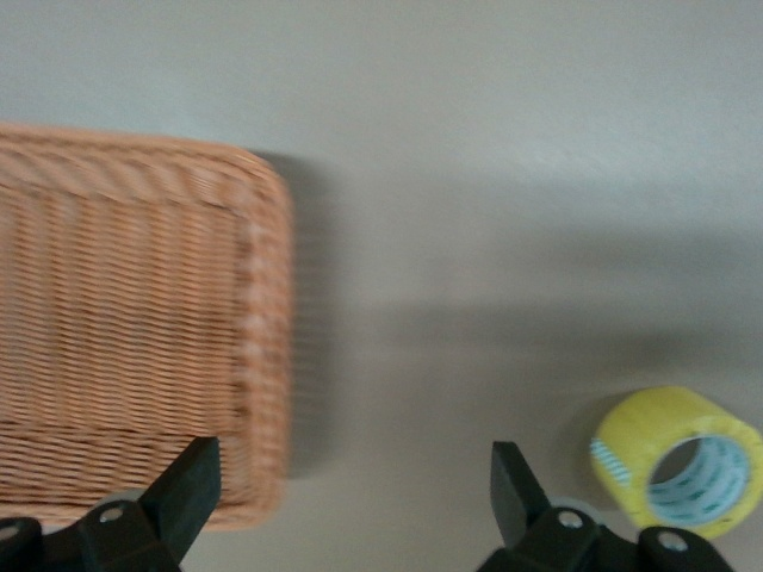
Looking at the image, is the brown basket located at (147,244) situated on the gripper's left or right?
left
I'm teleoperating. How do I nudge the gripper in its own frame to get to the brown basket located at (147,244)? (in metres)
left 0.151 meters, up 0.080 meters, forward 0.154 meters
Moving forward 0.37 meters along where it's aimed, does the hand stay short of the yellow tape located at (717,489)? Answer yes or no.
no
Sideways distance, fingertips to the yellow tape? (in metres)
right 0.275 meters
